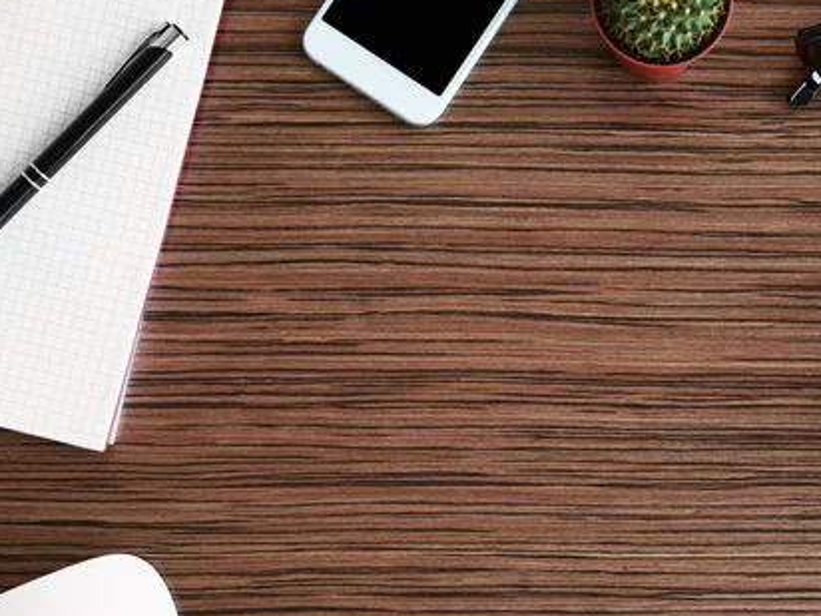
> camera to the pen silver clip at 154,42 distance pls
Round it.
Estimated at 68 cm.
> camera to the spot at pixel 728,292 distance pls
Round it.
The spot at pixel 728,292 sits about 69 cm away.
> Tell me how far into the scene the spot at pixel 744,172 sits, measured from the camera. Round it.
Its depth is about 69 cm.
> Quick one: depth of the spot at pixel 756,250? Round it.
I'd say 69 cm.
> From this vantage point, how far off is the spot at pixel 218,319? Round it.
It's about 69 cm away.
